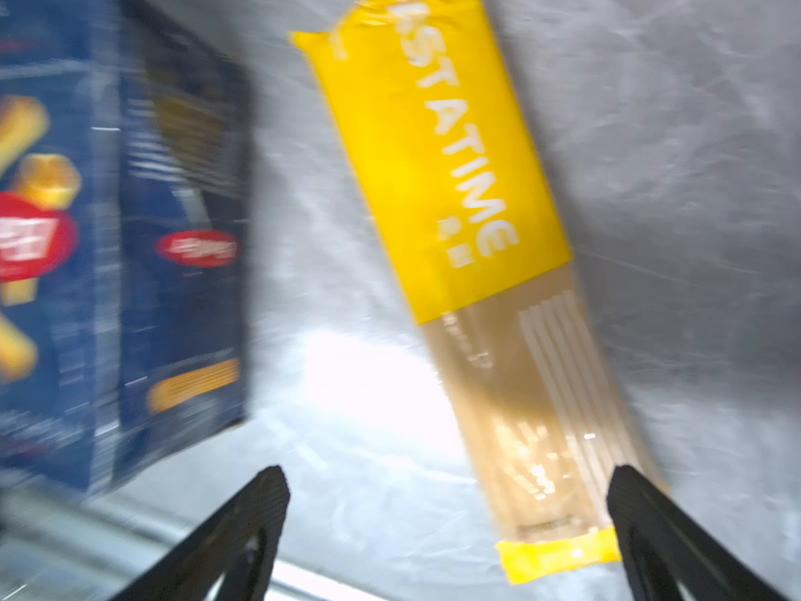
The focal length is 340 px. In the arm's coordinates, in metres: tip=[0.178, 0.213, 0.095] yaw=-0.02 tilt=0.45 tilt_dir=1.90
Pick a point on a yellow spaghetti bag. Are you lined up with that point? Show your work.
Yellow spaghetti bag: at (409, 67)
Going straight down, the gripper lands at: (460, 405)
Gap right in the image ≈ -0.024 m
Gap up in the image ≈ 0.140 m
Image right, in the arm's axes = (cos(yaw), sin(yaw)) = (cos(-0.02), sin(-0.02)) = (1.000, -0.020)
Image up, in the arm's axes = (-sin(yaw), cos(yaw)) = (0.020, 1.000)
Move = gap right × image right + gap up × image up = -0.024 × (1.000, -0.020) + 0.140 × (0.020, 1.000) = (-0.021, 0.140) m
New position = tip + move = (0.178, 0.213) + (-0.021, 0.140) = (0.157, 0.353) m
Length of the move = √((-0.021)² + 0.140²) = 0.142 m
Lined up (within 0.02 m)? 0.142 ≥ 0.02, so no
